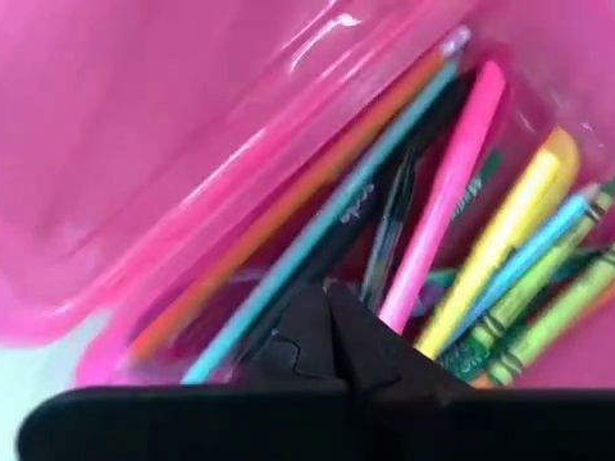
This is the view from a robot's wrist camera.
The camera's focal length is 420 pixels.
side offset from the gripper to the yellow marker at column 549, row 177 (cm; count right as positive): 8.6
the pink pen at column 460, row 159 relative to gripper (cm; use signs: + is right and up and forward): 4.9, 3.0, 5.1
the orange pencil at column 326, row 170 from gripper fingertips (cm): 6.0
in-hand camera vertical offset from the gripper's centerline to the yellow marker at column 549, row 177 (cm; count up as positive): 2.2
